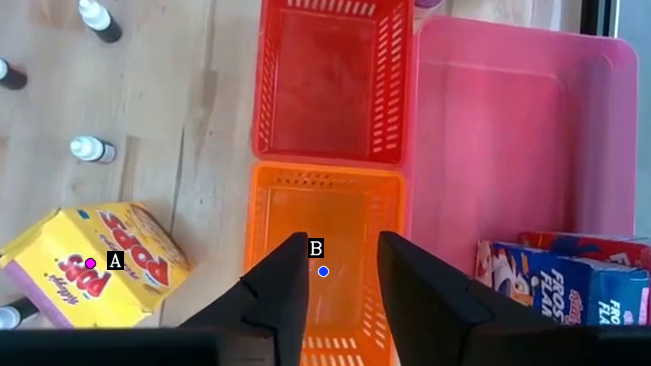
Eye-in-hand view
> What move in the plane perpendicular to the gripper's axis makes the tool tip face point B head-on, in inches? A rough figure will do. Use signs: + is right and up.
0, -5
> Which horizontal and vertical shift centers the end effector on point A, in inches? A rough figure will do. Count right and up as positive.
-5, -2
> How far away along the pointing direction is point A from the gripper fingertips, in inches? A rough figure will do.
3
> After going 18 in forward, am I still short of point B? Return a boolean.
False
